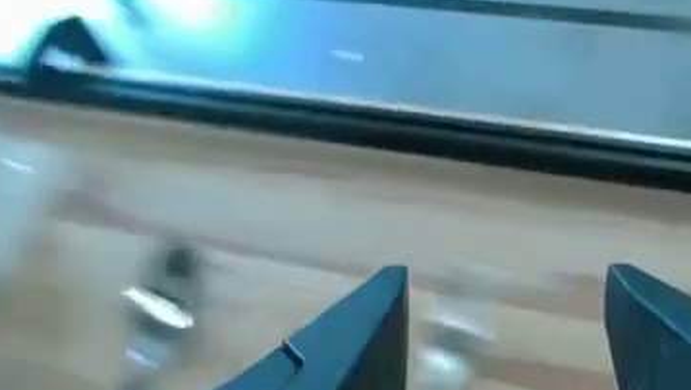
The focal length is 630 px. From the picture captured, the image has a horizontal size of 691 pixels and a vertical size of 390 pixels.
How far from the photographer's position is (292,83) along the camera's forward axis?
184.9 cm

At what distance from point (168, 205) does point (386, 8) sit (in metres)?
1.691

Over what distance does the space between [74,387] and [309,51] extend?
1659mm

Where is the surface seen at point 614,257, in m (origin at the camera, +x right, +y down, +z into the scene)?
(0.153, 0.036, 0.338)

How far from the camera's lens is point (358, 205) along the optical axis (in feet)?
1.321

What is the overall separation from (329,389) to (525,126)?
1.174 feet

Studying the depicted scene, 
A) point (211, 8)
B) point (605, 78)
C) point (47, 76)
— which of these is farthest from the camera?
point (211, 8)

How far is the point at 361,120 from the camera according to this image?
428 millimetres

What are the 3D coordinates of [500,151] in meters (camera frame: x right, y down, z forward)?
(0.100, -0.028, 0.390)

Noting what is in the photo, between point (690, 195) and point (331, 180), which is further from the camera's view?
point (331, 180)

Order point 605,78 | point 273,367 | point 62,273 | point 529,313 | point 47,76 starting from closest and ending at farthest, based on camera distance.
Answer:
point 273,367 < point 529,313 < point 62,273 < point 47,76 < point 605,78

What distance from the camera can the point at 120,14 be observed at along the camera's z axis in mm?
2240

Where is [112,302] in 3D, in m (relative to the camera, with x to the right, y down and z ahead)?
(-0.134, 0.063, 0.396)

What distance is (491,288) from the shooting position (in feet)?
1.129

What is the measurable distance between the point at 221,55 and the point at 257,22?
17.9 cm

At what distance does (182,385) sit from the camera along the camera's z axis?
0.351 m

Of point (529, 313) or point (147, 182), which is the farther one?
point (147, 182)

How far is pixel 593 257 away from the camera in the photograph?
341 millimetres

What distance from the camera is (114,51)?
546 millimetres

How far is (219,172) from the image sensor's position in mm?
446

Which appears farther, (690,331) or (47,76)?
(47,76)

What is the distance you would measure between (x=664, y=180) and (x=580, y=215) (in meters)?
0.057

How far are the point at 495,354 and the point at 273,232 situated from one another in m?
0.159
